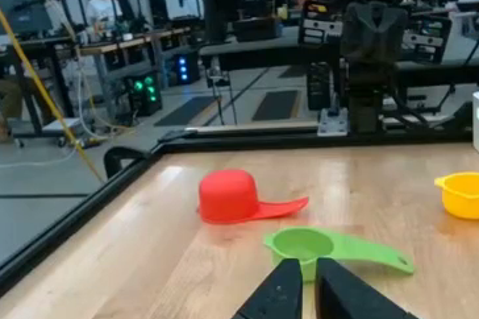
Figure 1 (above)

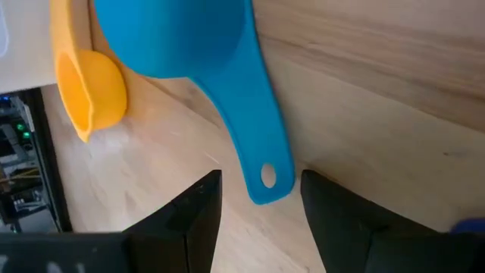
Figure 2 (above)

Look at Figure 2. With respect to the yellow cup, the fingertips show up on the right side of the frame.
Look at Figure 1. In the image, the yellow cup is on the right.
